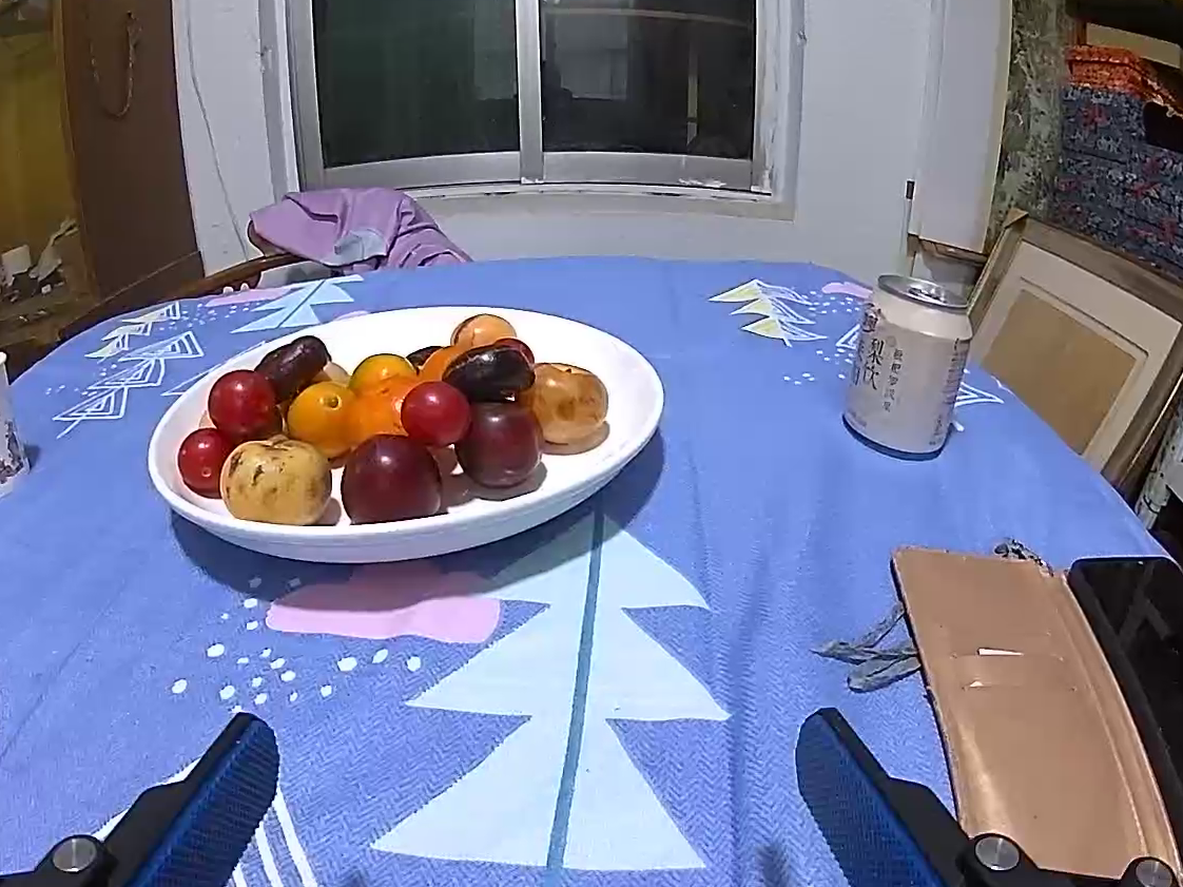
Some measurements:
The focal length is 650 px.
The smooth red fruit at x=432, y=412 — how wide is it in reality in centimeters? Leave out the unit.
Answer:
2.8
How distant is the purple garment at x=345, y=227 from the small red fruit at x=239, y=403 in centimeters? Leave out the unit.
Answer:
96.1
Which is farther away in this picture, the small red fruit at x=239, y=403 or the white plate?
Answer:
small red fruit
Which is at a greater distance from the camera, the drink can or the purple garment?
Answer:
purple garment
